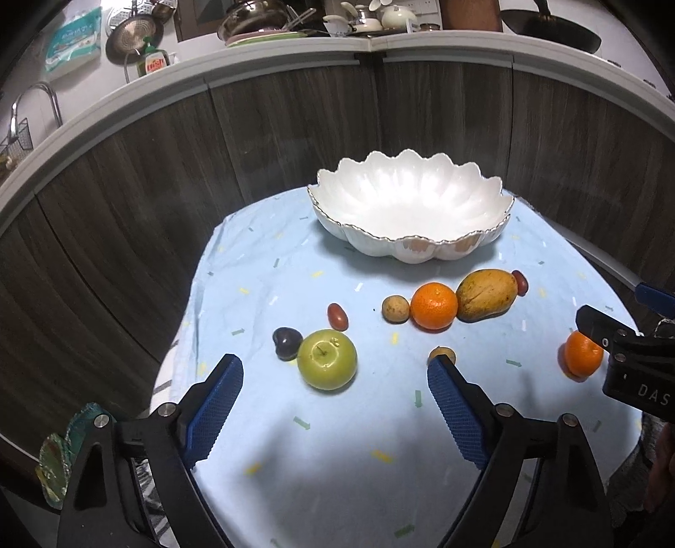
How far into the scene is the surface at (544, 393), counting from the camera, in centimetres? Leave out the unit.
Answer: 15.9
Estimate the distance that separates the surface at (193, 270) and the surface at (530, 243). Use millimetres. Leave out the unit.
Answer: 652
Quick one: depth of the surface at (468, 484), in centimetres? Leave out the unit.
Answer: 12.7
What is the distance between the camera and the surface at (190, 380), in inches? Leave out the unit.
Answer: 8.7
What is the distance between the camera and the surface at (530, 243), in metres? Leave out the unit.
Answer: 0.298
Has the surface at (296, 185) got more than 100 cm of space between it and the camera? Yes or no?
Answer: No.
